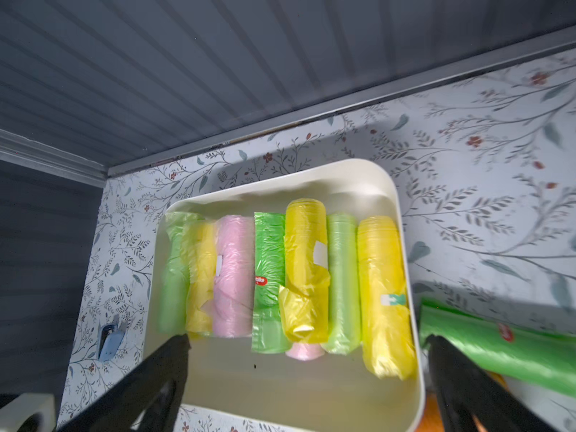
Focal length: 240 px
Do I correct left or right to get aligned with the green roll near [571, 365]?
Compared with the jaws, the green roll near [571, 365] is off to the right.
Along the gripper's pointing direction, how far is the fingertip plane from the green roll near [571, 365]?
For the fingertips to be even with the green roll near [571, 365], the arm must advance 6.5 cm.
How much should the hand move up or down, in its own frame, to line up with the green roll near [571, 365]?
The up/down offset of the green roll near [571, 365] from the tool axis, in gripper coordinates, is 10.7 cm down.
